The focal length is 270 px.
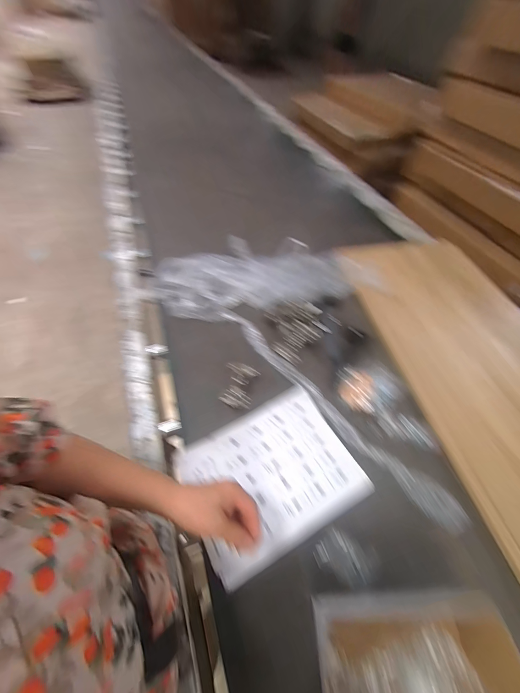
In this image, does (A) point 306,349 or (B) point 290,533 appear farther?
(A) point 306,349

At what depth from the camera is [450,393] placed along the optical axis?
0.751 metres

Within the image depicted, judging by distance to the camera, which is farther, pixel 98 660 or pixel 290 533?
pixel 290 533

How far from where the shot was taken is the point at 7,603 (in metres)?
0.152

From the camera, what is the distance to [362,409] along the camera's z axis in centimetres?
55.9

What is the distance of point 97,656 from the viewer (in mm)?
180

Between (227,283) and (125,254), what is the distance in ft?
1.350

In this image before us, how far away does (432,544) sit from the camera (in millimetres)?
428

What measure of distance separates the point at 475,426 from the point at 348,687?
61.3 centimetres

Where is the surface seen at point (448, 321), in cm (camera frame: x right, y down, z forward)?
(55.1, -7.2, 78.6)

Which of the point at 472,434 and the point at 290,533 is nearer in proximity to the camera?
the point at 290,533

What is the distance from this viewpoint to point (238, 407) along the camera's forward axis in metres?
0.554

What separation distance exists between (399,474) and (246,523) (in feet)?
1.029

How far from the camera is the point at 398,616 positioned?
1.204ft

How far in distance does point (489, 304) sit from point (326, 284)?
471 mm

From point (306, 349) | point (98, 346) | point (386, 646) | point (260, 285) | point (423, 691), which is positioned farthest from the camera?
point (98, 346)

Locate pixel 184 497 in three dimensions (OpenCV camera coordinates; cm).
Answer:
(-9.2, 18.3, 32.7)

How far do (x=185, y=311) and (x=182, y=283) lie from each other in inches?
3.86

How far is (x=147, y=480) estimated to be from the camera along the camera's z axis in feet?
1.074

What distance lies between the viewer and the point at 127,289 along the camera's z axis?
785mm

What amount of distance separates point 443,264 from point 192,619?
1025mm

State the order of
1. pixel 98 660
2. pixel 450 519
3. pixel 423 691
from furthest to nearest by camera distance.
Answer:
1. pixel 450 519
2. pixel 423 691
3. pixel 98 660

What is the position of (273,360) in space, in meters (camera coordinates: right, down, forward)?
(0.031, 0.032, 0.622)
